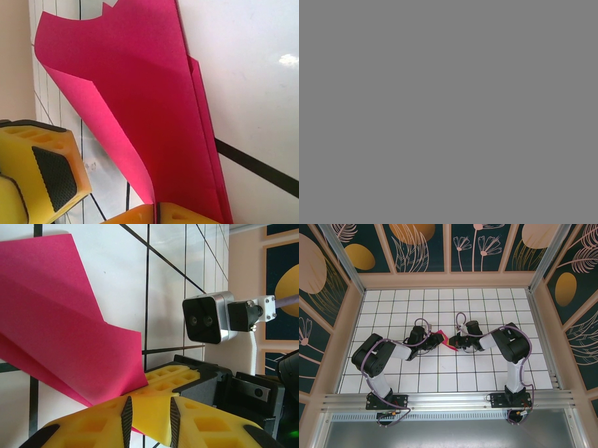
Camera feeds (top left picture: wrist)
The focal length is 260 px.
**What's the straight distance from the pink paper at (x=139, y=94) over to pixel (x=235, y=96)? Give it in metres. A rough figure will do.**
Straight line: 0.04 m.

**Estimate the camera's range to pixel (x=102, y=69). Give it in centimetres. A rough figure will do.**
I'd say 13 cm.

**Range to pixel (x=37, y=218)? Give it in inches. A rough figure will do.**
That's 5 in.

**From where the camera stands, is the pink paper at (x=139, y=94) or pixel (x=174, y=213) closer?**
Going with pixel (x=174, y=213).

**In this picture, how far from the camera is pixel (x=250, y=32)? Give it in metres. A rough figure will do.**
0.07 m.

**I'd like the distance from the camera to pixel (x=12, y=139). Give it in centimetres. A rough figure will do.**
Depth: 12 cm.

